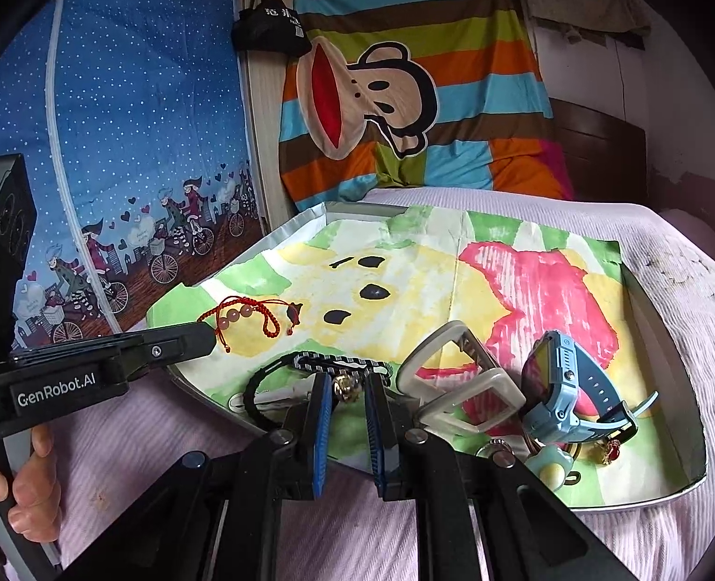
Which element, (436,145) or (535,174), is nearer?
(535,174)

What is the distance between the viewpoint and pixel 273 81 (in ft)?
3.382

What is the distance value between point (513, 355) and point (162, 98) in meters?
1.009

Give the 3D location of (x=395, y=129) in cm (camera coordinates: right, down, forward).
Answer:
(17.4, -73.3, 114.6)

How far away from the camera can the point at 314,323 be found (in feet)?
0.646

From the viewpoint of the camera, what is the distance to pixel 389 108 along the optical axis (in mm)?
1142

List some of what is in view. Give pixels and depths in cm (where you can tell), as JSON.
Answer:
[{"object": "striped monkey pillow", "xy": [413, 101], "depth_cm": 112.3}, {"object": "red stone", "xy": [609, 451]}, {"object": "shallow tray", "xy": [669, 358]}, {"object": "silver ring", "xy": [494, 449]}, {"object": "black braided bracelet", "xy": [333, 362]}, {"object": "small gold charm", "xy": [345, 388], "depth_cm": 13.3}]

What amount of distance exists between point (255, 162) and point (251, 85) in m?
0.368

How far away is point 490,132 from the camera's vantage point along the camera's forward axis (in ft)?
3.330

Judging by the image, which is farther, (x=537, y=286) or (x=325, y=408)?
(x=537, y=286)

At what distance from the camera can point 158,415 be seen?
12.9cm

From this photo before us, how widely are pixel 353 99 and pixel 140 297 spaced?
45.46 inches

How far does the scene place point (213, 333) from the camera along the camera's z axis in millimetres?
143

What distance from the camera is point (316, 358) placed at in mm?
158

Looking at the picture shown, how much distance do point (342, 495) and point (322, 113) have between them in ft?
4.442

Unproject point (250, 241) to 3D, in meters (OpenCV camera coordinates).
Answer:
(-0.438, -0.205, 1.120)

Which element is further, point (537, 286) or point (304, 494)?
point (537, 286)

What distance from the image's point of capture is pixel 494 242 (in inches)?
10.03
